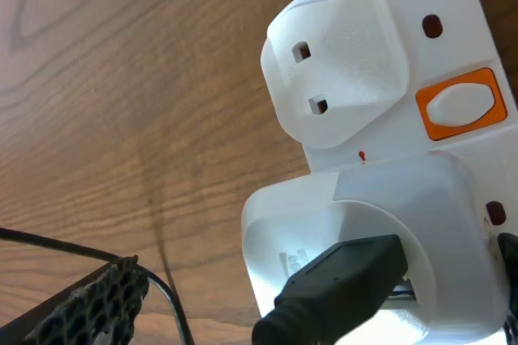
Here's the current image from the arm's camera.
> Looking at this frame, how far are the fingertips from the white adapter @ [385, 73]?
6.2 cm.
